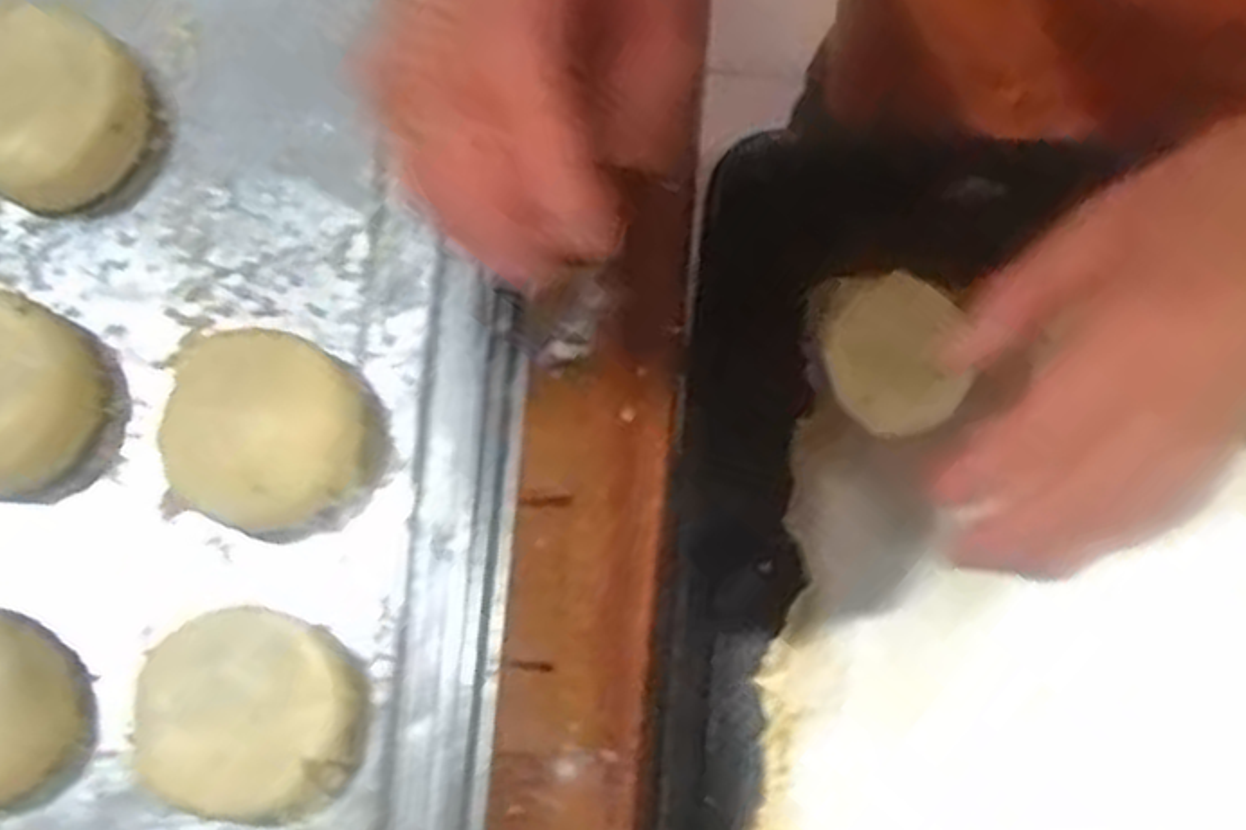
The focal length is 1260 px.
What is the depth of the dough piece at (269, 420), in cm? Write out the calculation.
Endpoints: (156, 436), (383, 436)
Real size ≈ 6.7 cm
Size in pixels = 383 − 156 = 227 px
Depth = focal length × real size ÷ size in pixels = 1260 × 6.7 ÷ 227 = 37.2 cm
